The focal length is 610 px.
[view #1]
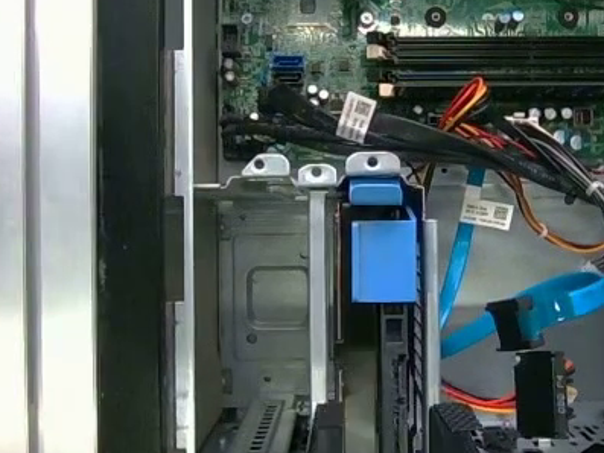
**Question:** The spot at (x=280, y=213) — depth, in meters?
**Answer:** Approx. 0.348 m.

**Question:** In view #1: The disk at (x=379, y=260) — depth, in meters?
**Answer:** Approx. 0.193 m.

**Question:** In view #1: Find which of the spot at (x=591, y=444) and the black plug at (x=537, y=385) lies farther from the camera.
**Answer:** The spot at (x=591, y=444).

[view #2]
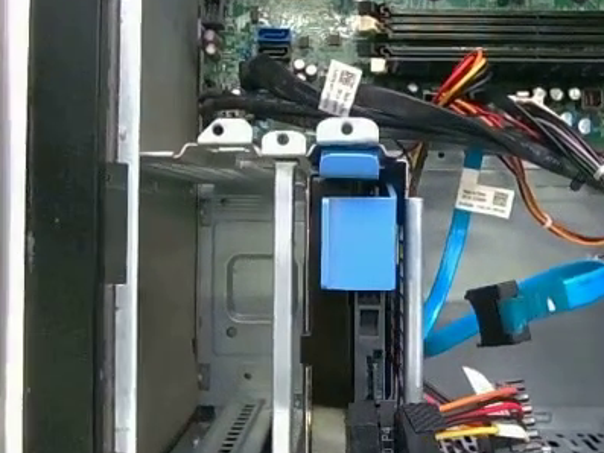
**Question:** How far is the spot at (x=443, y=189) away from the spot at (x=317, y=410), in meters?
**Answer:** Approx. 0.174 m.

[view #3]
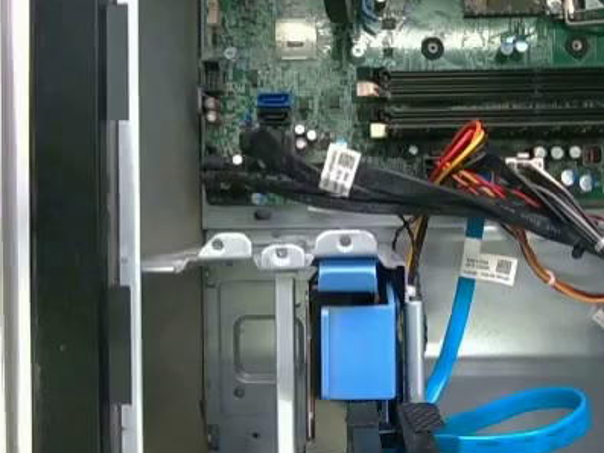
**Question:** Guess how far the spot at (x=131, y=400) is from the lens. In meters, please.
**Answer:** Approx. 0.168 m.

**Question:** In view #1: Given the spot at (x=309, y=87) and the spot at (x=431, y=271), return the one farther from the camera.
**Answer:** The spot at (x=309, y=87).

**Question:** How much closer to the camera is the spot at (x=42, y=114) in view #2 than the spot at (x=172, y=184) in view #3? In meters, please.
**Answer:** 0.105 m.

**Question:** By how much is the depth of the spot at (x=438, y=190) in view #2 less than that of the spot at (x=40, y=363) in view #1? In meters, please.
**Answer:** 0.050 m.

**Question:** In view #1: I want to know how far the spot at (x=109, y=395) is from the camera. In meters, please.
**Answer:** Approx. 0.182 m.

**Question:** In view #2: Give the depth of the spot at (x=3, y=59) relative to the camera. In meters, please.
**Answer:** Approx. 0.342 m.

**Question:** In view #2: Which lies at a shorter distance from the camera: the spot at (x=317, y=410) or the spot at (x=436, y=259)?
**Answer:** The spot at (x=317, y=410).

